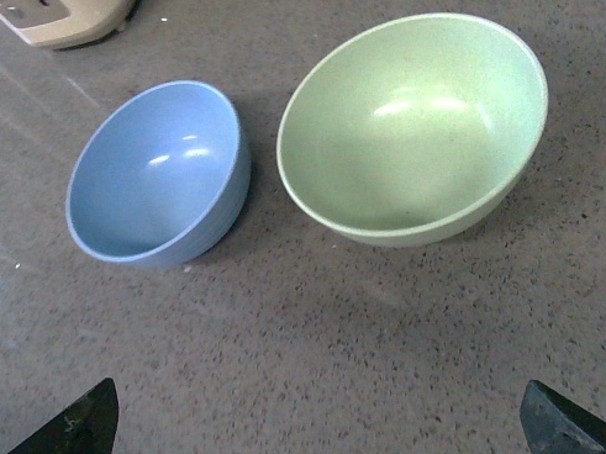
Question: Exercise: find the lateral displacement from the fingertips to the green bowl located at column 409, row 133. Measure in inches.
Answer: 2.9 inches to the right

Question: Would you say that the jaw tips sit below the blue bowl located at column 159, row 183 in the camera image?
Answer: Yes

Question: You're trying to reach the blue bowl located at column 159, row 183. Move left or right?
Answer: Left

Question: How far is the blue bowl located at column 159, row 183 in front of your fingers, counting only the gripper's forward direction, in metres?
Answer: Around 0.269 metres

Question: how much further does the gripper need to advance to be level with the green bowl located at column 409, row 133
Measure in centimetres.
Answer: Around 21.5 centimetres

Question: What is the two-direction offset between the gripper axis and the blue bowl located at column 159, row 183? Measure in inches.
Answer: 3.5 inches to the left / 1.8 inches down

